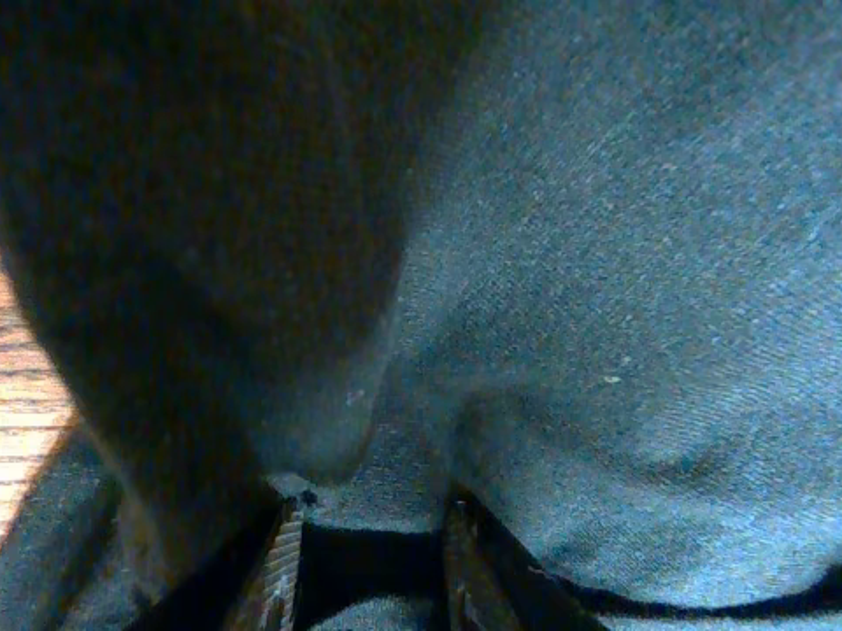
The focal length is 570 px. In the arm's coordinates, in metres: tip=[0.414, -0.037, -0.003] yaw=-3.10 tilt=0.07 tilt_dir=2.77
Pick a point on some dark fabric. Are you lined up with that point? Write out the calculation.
Dark fabric: pixel (542, 244)
Spot straight below the gripper: (370, 517)
Gap right in the picture ≈ 0.022 m
Gap up in the picture ≈ 0.048 m
Picture right, in the arm's axes = (cos(yaw), sin(yaw)) = (cos(-3.10), sin(-3.10)) = (-0.999, -0.042)
Picture up, in the arm's axes = (-sin(yaw), cos(yaw)) = (0.042, -0.999)
Move = gap right · picture right + gap up · picture up = 0.022 · (-0.999, -0.042) + 0.048 · (0.042, -0.999) = (-0.020, -0.049) m
New position = tip + move = (0.414, -0.037) + (-0.020, -0.049) = (0.394, -0.086) m
Length of the move = √((-0.020)² + (-0.049)²) = 0.053 m
Lined up (within 0.02 m)? 0.053 ≥ 0.02, so no
